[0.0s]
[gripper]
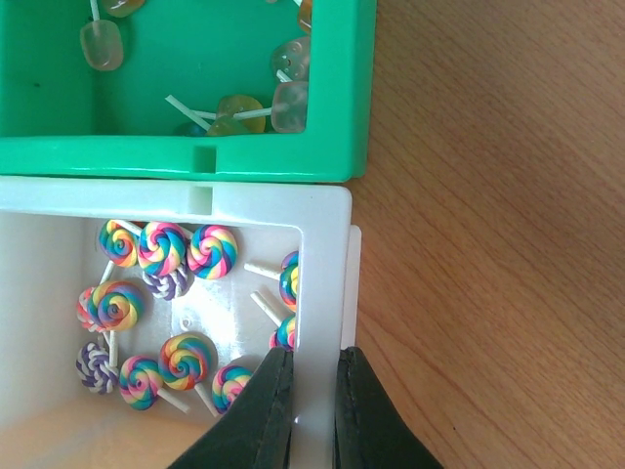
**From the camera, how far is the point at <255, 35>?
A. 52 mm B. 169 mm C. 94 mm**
B

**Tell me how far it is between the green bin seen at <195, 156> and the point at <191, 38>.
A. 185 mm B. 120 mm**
B

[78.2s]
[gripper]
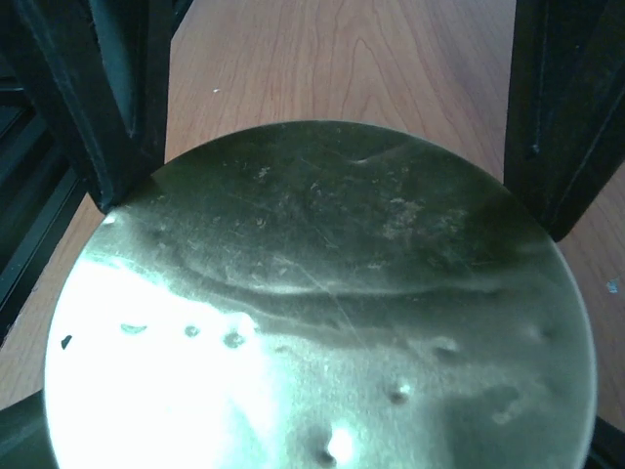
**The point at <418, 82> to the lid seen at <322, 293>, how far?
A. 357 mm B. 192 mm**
B

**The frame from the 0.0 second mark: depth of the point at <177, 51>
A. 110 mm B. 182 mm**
B

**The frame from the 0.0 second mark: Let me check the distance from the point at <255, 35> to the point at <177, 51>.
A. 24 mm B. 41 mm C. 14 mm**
B

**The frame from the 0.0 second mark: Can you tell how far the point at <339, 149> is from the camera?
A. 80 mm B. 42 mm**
A

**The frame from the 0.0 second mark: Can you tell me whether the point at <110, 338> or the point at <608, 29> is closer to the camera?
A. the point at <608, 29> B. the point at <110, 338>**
A

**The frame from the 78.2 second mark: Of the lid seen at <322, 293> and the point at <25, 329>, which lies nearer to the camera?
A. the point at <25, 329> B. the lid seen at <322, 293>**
B

